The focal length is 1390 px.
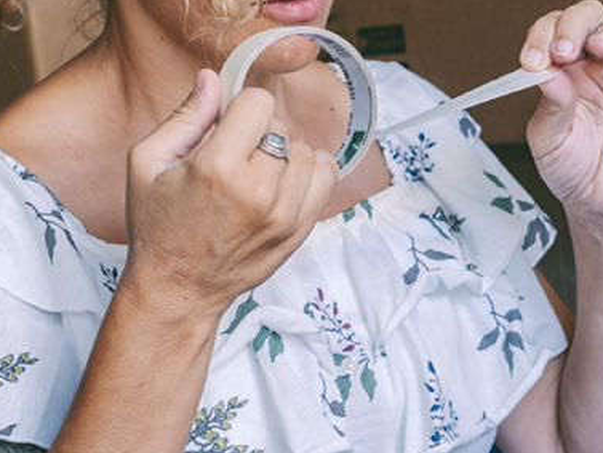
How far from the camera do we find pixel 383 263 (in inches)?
36.9

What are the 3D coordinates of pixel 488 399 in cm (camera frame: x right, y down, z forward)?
(13, 12, 93)

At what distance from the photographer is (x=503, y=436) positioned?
39.7 inches

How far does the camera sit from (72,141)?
95cm

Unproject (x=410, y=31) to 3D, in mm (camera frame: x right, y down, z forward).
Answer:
(90, -162, 1154)

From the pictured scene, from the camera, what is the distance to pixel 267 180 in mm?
681

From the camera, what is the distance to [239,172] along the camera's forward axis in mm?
673

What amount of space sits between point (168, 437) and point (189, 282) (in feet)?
0.28

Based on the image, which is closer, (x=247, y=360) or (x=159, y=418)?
(x=159, y=418)

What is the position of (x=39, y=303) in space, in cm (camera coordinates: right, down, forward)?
(-15, 5, 85)

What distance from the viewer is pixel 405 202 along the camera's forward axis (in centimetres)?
98

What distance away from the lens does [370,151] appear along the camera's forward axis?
3.40 feet

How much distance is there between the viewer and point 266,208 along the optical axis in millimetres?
683

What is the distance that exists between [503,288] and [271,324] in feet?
0.65

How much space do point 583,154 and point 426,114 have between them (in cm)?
13

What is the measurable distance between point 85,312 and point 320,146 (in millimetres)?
274

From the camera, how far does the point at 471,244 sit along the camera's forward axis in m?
1.00

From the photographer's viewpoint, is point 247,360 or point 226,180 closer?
point 226,180

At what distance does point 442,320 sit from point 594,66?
0.65ft

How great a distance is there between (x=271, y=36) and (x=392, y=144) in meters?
0.33
